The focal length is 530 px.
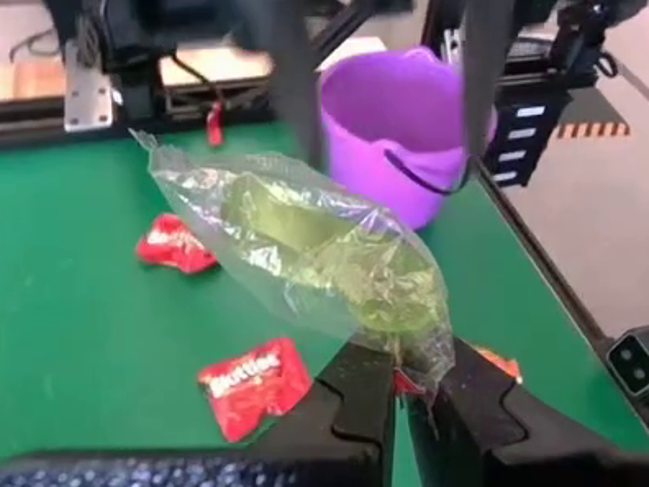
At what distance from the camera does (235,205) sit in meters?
0.118

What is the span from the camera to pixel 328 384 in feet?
0.242

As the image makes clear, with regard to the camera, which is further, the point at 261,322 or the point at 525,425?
the point at 261,322

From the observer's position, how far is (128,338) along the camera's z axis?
45.2cm

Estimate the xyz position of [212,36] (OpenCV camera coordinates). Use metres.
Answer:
(-0.042, -0.077, 0.200)

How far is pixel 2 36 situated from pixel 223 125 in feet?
7.417

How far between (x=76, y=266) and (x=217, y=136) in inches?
8.63

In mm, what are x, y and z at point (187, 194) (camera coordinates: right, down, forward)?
(-31, -11, 122)

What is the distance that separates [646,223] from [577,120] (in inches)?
22.72

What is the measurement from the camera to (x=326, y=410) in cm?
6.6

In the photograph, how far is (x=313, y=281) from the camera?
10.4cm

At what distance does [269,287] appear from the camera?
0.111 meters

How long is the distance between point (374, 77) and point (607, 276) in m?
1.379

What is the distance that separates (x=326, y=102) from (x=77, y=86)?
331 mm

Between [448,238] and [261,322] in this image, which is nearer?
[261,322]

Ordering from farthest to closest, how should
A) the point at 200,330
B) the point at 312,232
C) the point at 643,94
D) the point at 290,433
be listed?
the point at 643,94 → the point at 200,330 → the point at 312,232 → the point at 290,433

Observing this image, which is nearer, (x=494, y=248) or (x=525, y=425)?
(x=525, y=425)

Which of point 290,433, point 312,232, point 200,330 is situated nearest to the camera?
point 290,433

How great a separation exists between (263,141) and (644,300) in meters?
1.415

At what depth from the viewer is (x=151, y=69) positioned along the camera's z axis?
0.584 metres

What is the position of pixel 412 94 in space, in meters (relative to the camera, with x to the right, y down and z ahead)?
(0.091, -0.154, 0.543)

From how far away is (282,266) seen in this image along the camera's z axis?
0.110 metres

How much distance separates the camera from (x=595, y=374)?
457 millimetres
